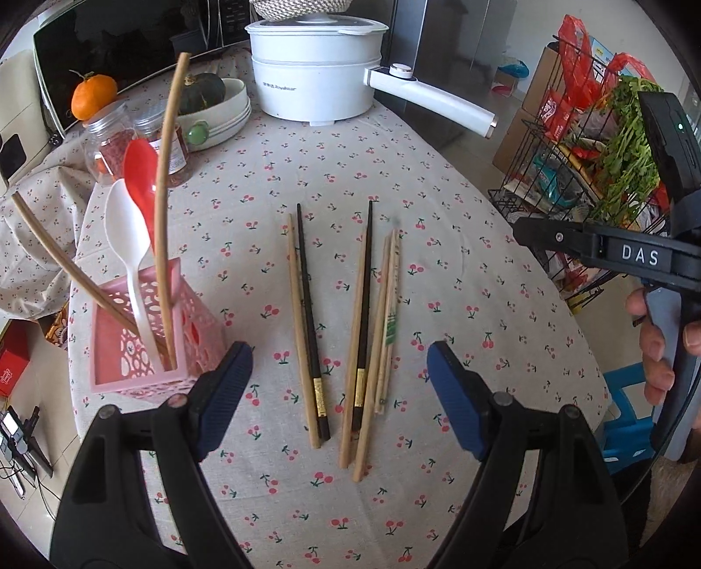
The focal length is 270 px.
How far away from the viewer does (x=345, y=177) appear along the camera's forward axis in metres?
0.339

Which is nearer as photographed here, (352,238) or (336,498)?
(336,498)

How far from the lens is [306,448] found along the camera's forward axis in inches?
7.12

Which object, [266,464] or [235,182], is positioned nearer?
[266,464]

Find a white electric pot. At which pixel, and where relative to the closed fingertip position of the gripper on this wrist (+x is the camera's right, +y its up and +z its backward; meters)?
(316,83), offset (-0.033, 0.319, -0.194)

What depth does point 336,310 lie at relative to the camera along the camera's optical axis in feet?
0.805

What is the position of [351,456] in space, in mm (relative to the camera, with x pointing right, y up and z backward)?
(10, -143, -177)

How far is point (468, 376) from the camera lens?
85mm

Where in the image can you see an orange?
[94, 96]

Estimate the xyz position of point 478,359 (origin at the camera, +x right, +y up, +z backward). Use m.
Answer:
(0.132, -0.080, -0.222)

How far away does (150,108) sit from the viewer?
0.755ft

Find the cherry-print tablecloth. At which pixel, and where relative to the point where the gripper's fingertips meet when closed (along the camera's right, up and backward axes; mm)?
(460, 272), offset (133, 39, -143)

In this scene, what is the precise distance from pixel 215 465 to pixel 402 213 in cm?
32.7

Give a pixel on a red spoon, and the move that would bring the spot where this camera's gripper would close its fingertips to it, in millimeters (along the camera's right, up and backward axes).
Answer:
(140,171), offset (-110, 93, 18)

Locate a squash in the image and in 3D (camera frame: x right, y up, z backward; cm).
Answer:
(202, 90), at (-20.5, 27.8, -29.7)

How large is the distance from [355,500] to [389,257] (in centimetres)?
23.3

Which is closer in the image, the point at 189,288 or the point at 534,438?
the point at 534,438

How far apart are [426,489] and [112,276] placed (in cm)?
39.5

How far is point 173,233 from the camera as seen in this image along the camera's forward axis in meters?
0.278

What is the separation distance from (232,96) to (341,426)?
1.589 feet

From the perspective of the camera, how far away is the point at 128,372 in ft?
0.461

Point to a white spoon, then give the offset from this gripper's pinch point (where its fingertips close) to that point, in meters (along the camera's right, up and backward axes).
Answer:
(127,236), offset (-0.134, 0.060, -0.002)

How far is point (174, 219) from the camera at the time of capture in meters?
0.288
